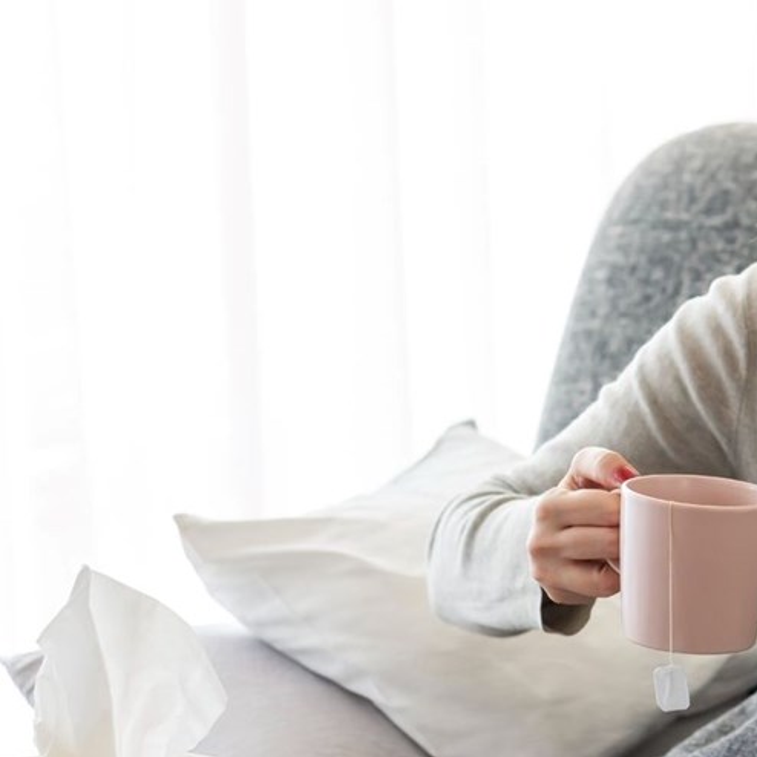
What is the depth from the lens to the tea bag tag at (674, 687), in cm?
183.9
